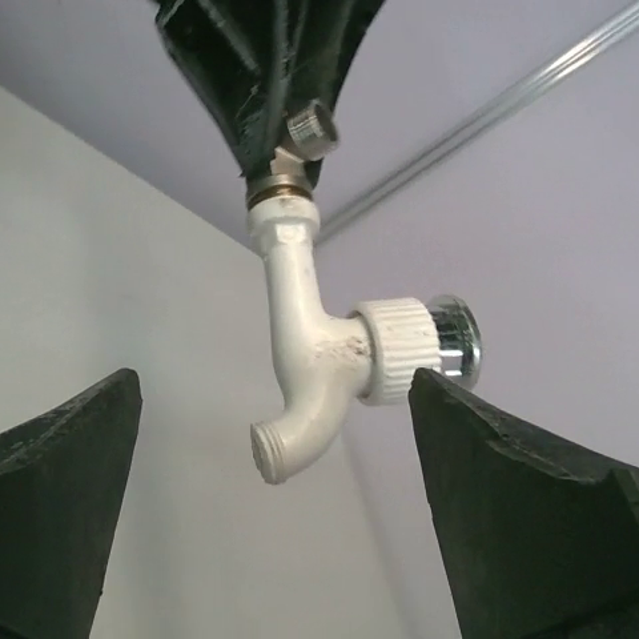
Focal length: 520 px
<question>Is the gripper currently to the right of the tap located at [310, 360], so that it must move left?</question>
<answer>No.</answer>
<question>Exercise: find the lateral displacement from the fingertips to the fitting located at [297, 147]. Answer in a sentence.</question>
<answer>Lining my fingers up with the fitting located at [297, 147] takes a sideways move of 0.9 cm right.</answer>
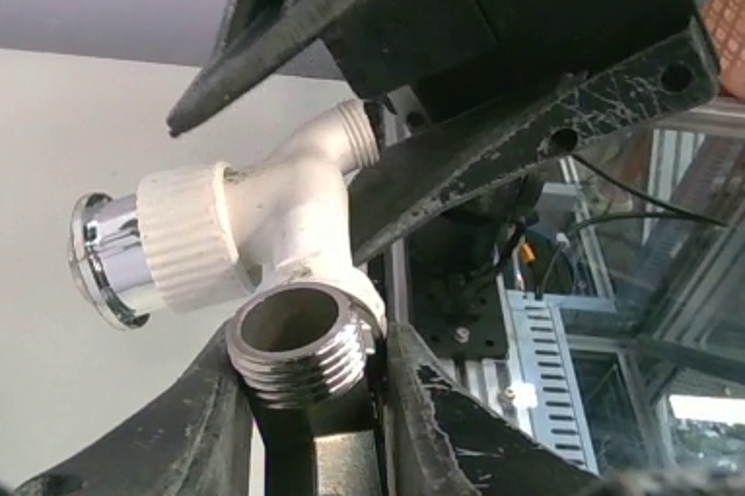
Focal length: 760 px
<question>Exercise: find the lateral displacement from the fingertips to the short dark-grey metal fitting located at [323, 461]. Answer in a sentence.</question>
<answer>Lining my fingers up with the short dark-grey metal fitting located at [323, 461] takes a sideways move of 0.1 cm right.</answer>
